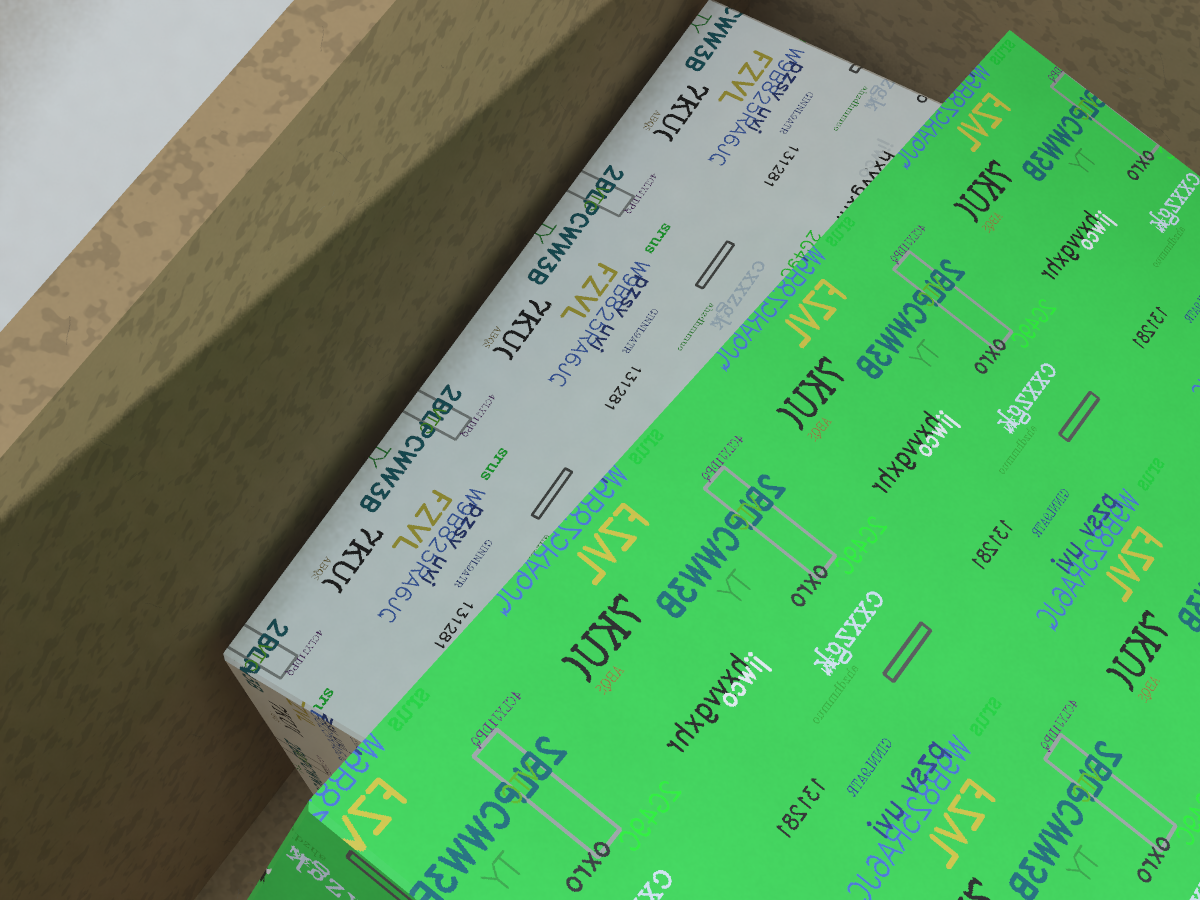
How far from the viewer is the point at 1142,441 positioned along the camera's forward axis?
17.63 inches

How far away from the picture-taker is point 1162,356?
1.512 ft

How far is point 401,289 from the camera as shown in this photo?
1.688 ft

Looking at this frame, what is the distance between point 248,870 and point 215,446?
0.158 metres

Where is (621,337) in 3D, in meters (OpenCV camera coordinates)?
(0.004, -0.021, 0.538)

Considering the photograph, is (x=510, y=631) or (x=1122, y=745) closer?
(x=510, y=631)

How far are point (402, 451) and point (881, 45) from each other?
141 mm

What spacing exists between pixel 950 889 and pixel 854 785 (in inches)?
0.75

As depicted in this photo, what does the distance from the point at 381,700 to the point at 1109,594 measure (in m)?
0.145

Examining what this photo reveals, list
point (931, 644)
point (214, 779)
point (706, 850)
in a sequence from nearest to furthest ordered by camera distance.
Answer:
point (706, 850) < point (931, 644) < point (214, 779)

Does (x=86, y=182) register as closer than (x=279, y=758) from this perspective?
No

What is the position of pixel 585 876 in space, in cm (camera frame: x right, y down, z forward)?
(-0.2, 5.5, 36.3)

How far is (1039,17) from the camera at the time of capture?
55.3cm

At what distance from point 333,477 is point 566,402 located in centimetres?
4.6

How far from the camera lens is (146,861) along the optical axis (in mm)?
560

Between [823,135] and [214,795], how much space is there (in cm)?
18.0

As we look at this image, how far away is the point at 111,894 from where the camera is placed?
1.813 feet

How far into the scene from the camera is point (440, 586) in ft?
1.705

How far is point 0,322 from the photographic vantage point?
0.667m

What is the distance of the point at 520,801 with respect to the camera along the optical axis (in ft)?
1.201

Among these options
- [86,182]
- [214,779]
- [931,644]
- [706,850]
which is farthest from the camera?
[86,182]

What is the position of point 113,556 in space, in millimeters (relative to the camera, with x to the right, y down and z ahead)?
(-79, 17, 463)

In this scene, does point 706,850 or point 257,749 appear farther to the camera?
point 257,749
